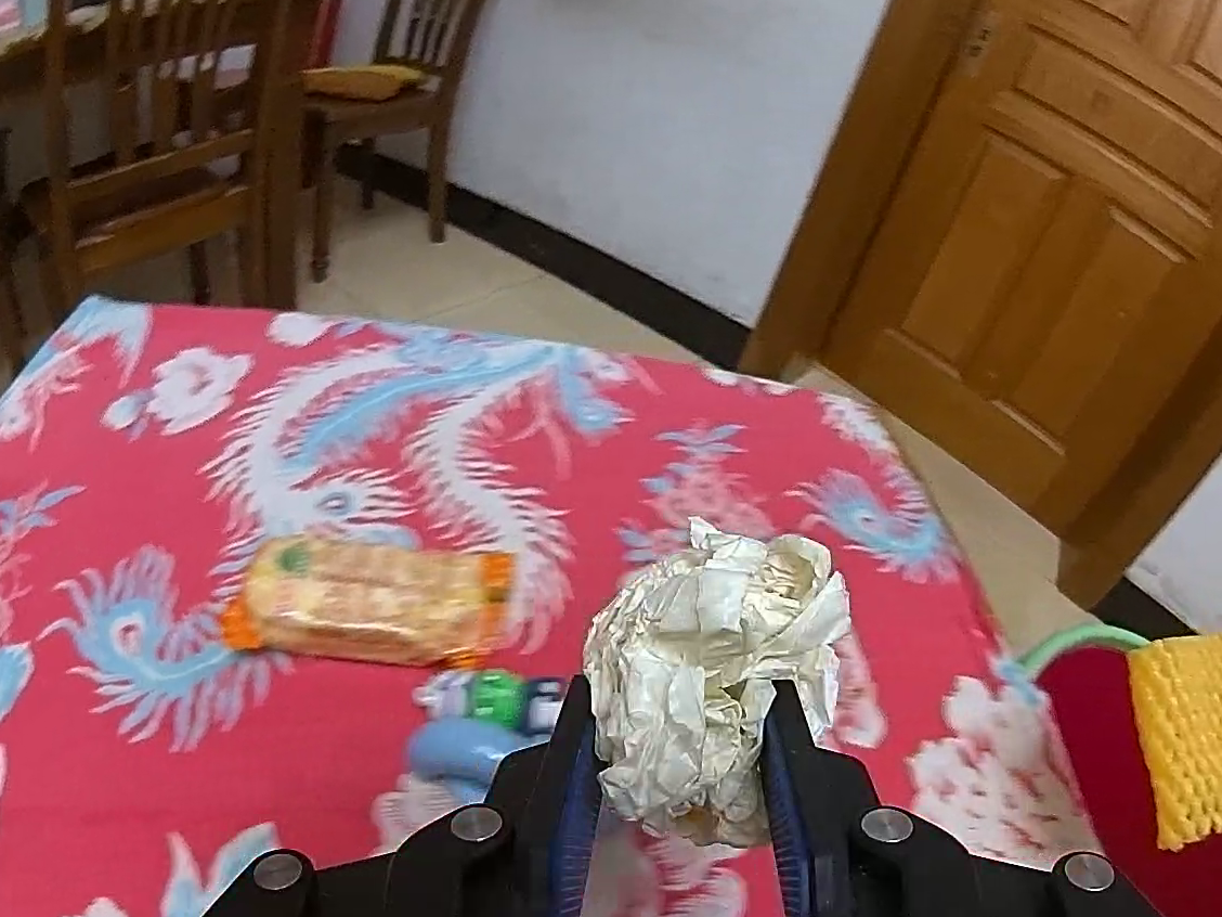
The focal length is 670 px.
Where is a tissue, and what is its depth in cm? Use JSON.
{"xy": [689, 650], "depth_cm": 11.2}
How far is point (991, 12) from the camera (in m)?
1.028
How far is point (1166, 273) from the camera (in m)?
1.088
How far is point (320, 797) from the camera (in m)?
0.175
